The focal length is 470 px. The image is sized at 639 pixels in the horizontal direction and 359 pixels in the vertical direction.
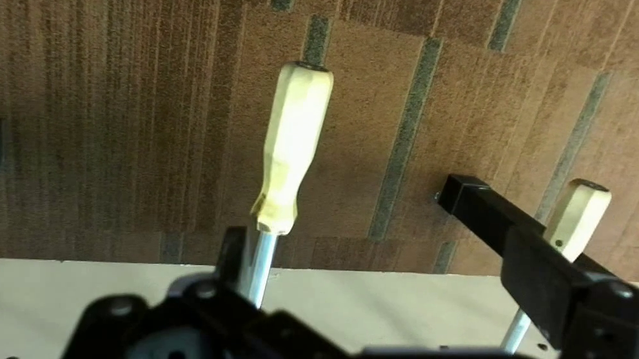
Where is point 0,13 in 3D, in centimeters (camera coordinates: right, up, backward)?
(-63.2, 33.1, -90.7)

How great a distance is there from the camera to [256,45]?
109.6 cm

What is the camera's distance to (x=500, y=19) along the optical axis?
128.8cm

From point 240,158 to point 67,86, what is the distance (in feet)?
1.405

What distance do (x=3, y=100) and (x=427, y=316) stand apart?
951 mm

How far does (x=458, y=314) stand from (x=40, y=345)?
1.810 ft

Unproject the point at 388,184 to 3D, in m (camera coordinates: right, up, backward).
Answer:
(0.200, -0.014, -1.403)

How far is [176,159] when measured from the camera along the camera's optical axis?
1.155 meters

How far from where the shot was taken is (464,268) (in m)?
1.656

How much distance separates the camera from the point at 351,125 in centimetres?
127.6

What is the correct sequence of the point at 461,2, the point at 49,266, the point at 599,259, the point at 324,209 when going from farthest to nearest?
the point at 599,259, the point at 324,209, the point at 461,2, the point at 49,266

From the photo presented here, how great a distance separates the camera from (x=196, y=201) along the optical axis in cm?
122.4

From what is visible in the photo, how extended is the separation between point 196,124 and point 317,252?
54.8 centimetres

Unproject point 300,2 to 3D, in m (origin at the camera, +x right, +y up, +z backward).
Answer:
(-0.044, 0.404, -1.088)

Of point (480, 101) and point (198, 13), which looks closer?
point (198, 13)

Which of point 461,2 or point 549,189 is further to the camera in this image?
point 549,189

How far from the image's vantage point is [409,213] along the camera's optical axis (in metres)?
1.480

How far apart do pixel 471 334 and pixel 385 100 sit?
0.739 m

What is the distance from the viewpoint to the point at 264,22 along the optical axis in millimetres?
1081

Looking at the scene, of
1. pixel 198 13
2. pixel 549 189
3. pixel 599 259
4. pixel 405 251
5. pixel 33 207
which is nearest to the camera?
pixel 198 13

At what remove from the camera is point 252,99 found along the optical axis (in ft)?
3.769

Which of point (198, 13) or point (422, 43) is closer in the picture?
point (198, 13)

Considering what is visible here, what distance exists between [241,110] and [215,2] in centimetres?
25.4
